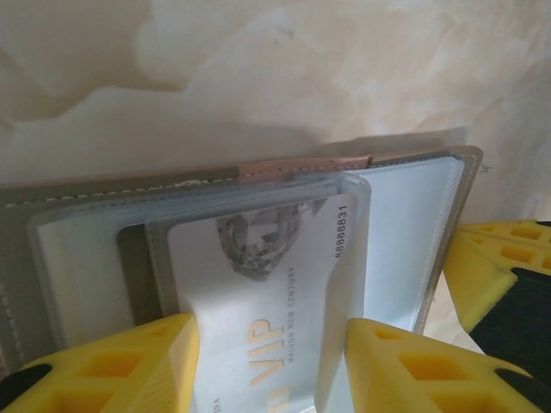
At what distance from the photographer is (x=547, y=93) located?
15.6 centimetres

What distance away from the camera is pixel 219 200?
84 millimetres

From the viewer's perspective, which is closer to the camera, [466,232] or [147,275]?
[147,275]

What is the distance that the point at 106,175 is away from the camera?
3.00 inches

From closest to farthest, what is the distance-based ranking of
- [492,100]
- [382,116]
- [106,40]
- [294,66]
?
[106,40] < [294,66] < [382,116] < [492,100]

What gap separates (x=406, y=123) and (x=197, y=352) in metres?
0.100

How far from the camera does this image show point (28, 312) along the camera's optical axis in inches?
2.99

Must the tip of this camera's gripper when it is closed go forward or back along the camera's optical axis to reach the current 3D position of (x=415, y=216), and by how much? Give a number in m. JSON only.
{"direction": "forward", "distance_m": 0.029}

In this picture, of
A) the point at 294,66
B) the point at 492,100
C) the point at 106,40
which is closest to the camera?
the point at 106,40

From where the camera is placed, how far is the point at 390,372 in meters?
0.063

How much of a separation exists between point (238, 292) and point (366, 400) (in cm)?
4.1

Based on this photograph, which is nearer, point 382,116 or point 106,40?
point 106,40

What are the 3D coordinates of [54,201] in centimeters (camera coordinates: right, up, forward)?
(-4.5, 0.2, 7.0)

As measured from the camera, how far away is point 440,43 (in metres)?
0.111

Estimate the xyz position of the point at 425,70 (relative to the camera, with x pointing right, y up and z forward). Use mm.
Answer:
(52, 47, 113)

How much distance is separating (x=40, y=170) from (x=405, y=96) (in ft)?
0.350

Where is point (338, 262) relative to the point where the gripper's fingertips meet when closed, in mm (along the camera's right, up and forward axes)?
(21, 17, 13)

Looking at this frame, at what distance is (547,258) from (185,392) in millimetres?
134

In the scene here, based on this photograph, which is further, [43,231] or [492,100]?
[492,100]

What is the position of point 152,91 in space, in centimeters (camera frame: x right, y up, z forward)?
(-2.6, 2.6, 7.5)

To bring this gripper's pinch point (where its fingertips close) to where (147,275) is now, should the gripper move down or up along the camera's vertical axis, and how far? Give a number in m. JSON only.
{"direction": "up", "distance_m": 0.018}

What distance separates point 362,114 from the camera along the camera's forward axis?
106 mm

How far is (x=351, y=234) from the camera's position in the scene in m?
0.106

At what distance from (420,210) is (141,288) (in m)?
0.098

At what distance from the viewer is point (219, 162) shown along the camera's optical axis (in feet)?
0.290

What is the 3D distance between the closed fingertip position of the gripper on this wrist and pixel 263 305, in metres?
0.009
